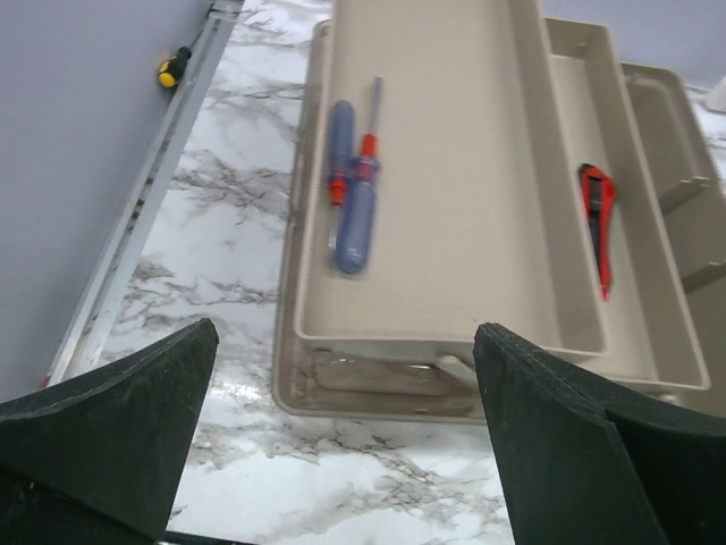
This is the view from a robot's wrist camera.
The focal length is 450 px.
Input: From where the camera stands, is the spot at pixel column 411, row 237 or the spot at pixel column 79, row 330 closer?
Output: The spot at pixel column 411, row 237
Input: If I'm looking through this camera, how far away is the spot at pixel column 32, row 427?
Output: Roughly 2.7 inches
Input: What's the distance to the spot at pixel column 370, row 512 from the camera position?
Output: Roughly 15.7 inches
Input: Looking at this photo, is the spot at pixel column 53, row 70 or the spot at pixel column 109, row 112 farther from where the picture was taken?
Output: The spot at pixel column 109, row 112
